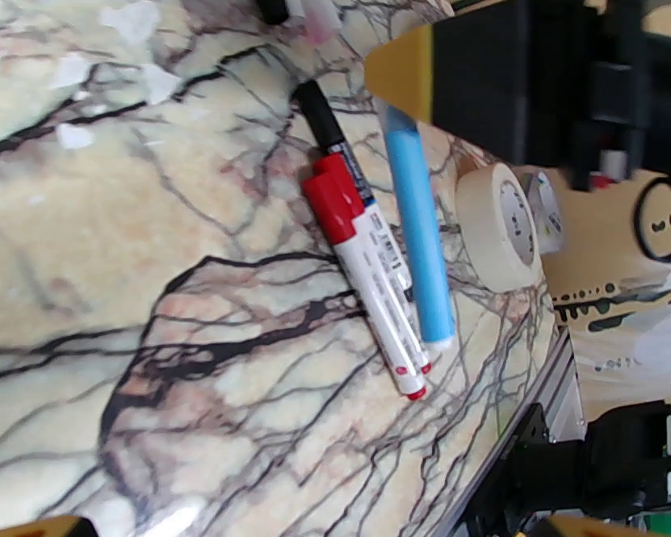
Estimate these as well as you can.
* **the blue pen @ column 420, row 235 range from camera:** 0.22 m
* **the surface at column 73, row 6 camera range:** 0.19 m
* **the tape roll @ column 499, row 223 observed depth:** 0.43 m
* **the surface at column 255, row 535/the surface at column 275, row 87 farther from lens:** the surface at column 275, row 87
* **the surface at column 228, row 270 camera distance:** 0.24 m
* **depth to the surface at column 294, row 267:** 0.27 m
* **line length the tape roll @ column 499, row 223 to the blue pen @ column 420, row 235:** 0.24 m
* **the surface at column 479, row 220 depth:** 0.44 m
